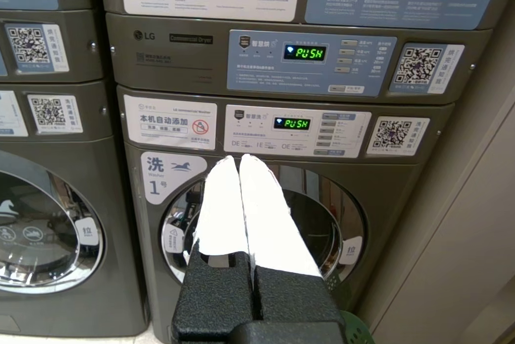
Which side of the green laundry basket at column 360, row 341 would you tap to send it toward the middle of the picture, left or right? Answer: Right
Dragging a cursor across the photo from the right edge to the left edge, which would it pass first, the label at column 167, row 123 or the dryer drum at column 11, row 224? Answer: The label
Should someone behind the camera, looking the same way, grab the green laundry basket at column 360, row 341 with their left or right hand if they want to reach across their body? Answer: Left
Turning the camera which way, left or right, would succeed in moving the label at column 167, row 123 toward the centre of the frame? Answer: Left
